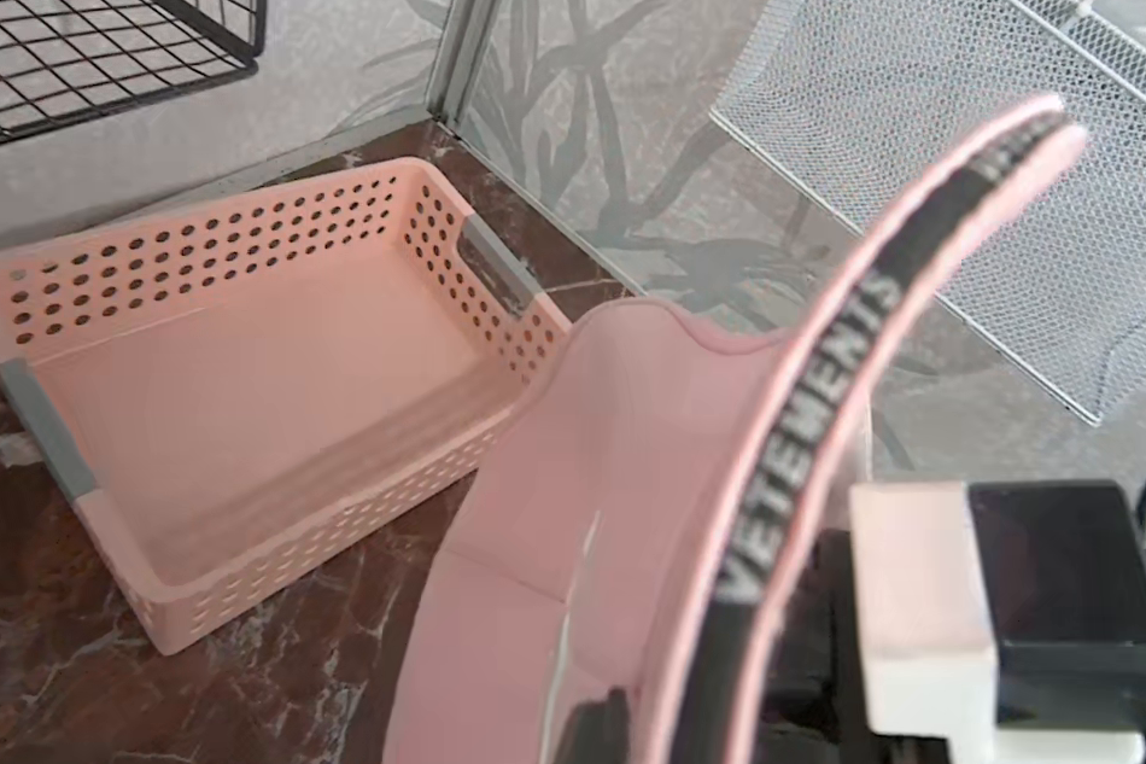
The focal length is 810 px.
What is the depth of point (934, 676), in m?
0.13
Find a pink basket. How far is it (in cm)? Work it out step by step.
Position in the image: (270, 361)
Opposite edges: (52, 471), (475, 217)
Size in pixels = sqrt((475 - 52)**2 + (471 - 217)**2) = 493 px
Real size ~ 30.5 cm
Distance from the camera = focal length * real size / size in pixels = 810 * 30.5 / 493 = 50.1 cm
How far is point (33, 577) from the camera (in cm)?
41.1
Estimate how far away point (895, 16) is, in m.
0.60
